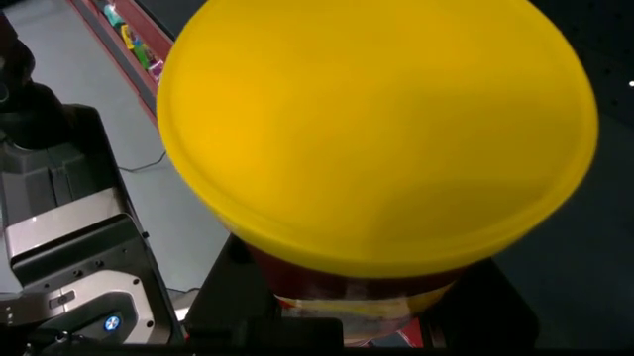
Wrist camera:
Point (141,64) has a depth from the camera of 103.3cm.
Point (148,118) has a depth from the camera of 149.6cm.
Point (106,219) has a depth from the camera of 45.0cm.
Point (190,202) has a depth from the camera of 129.6cm.
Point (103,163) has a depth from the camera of 49.8cm.
